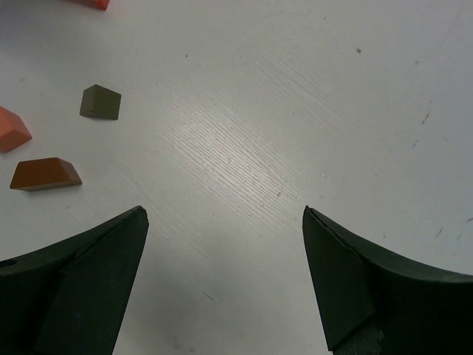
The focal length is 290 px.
[request] Should a person facing the camera turn right to look at the dark block @ (100, 101)?
[reply] yes
[request] Cutting the photo along a vertical line between the orange cube @ (15, 134) and the dark block @ (100, 101), which half, left or right, would the orange cube @ (15, 134) end up in?
[reply] left
